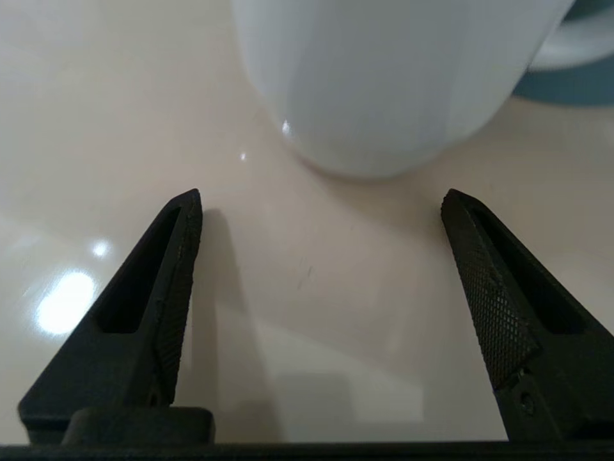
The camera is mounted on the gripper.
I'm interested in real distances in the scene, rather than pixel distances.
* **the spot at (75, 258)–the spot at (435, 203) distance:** 0.109 m
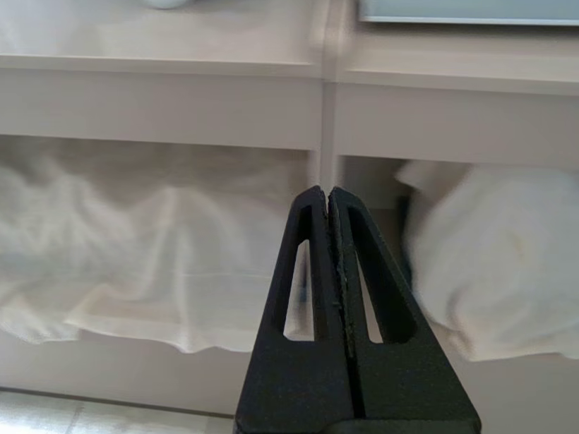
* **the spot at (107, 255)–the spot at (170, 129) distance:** 0.385 m
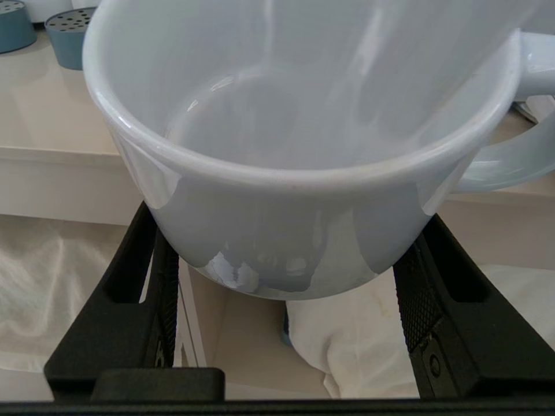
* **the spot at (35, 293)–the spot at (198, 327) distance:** 0.341 m
